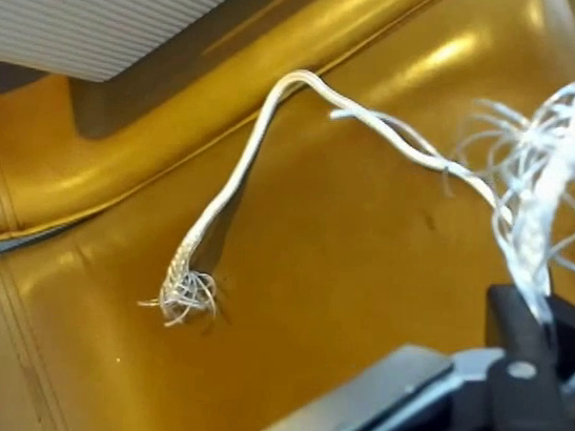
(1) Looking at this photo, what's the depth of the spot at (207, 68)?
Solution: approximately 50.9 cm
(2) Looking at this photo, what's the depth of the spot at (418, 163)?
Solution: approximately 44.4 cm
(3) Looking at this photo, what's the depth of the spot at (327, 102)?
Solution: approximately 47.3 cm
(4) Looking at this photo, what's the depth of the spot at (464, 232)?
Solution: approximately 42.9 cm
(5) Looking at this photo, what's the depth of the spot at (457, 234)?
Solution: approximately 43.0 cm
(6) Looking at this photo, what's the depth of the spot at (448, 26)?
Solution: approximately 44.0 cm
